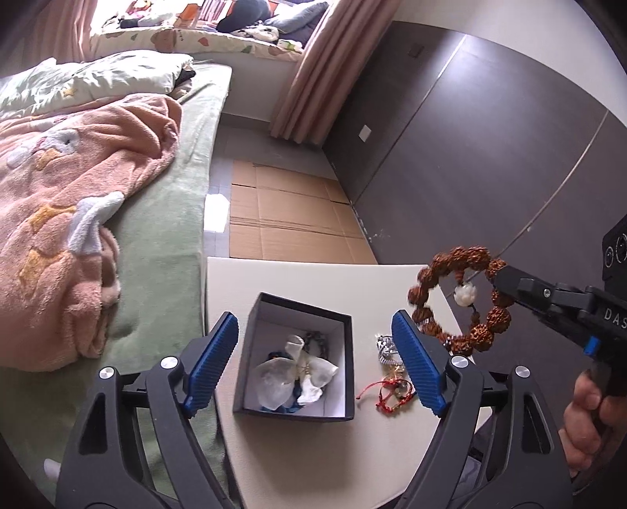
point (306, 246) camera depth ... 1041 millimeters
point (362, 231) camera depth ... 1278 millimeters
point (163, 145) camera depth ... 372 millimeters
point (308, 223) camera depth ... 1142 millimeters
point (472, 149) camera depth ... 709 millimeters
